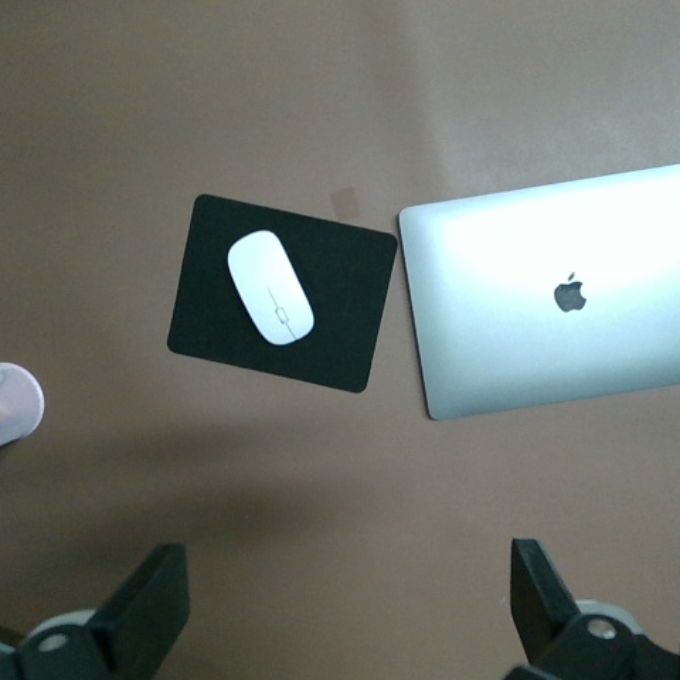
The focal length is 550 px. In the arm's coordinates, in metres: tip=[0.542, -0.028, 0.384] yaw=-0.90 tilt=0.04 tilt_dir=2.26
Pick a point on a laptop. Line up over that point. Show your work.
Laptop: pixel (578, 289)
Where the gripper would land: (393, 373)
Error right in the image ≈ 0.182 m
Error up in the image ≈ 0.080 m
Image right, in the arm's axes = (cos(yaw), sin(yaw)) = (cos(-0.90), sin(-0.90)) = (0.622, -0.783)
Image up, in the arm's axes = (-sin(yaw), cos(yaw)) = (0.783, 0.622)
Move = error right * image right + error up * image up = 0.182 * (0.622, -0.783) + 0.080 * (0.783, 0.622) = (0.176, -0.093) m
Goal = tip + move = (0.542, -0.028) + (0.176, -0.093) = (0.718, -0.121) m
Distance to move = sqrt(0.176^2 + (-0.093)^2) = 0.199 m
Lined up before moving (within 0.02 m)? 0.199 >= 0.02, so no
